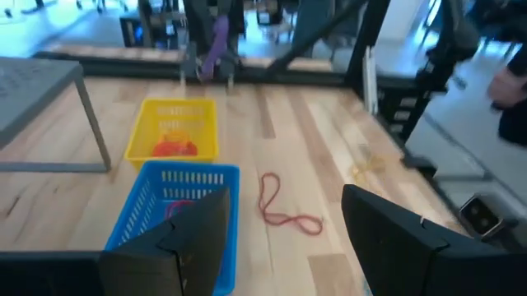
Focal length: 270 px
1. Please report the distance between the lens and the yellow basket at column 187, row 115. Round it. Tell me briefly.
The depth is 0.45 m.
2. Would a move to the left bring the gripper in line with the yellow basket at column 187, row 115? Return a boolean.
True
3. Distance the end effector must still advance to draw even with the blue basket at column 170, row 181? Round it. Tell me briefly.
It's 0.20 m.
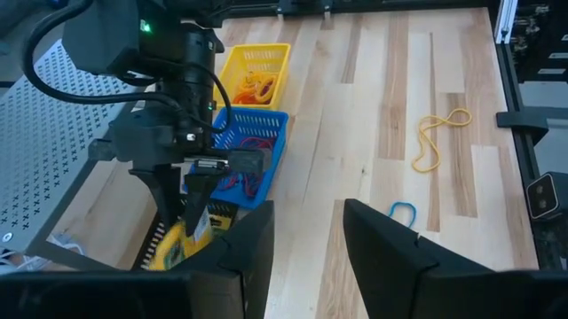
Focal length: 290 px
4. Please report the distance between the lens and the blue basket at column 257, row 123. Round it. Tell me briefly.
The depth is 0.45 m.
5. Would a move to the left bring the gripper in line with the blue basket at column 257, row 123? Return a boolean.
True
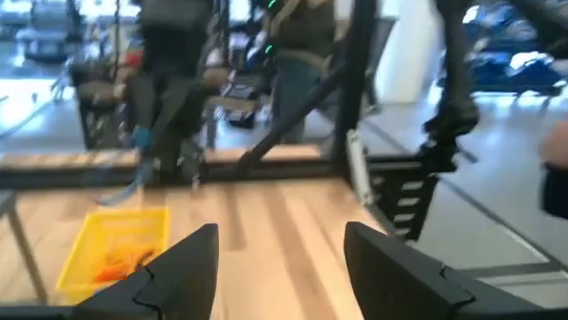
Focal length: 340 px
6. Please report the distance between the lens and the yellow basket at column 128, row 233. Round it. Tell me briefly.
The depth is 0.49 m.
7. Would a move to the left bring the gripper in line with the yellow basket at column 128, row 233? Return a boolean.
True
